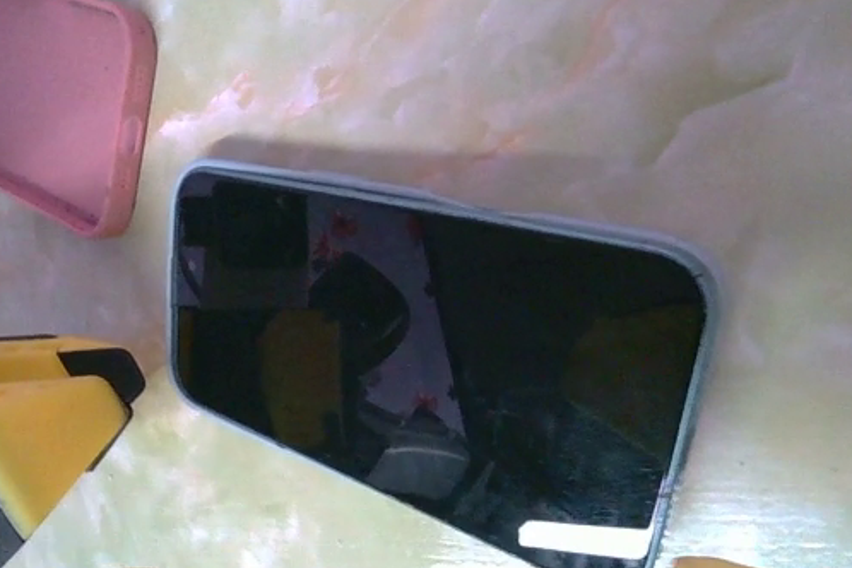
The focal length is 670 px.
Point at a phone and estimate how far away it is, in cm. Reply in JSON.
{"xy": [495, 368], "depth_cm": 15.1}
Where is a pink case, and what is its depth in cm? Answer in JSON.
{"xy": [24, 84], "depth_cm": 24.1}
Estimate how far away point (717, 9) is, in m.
0.124
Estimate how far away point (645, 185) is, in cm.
13.5
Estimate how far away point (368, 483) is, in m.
0.177
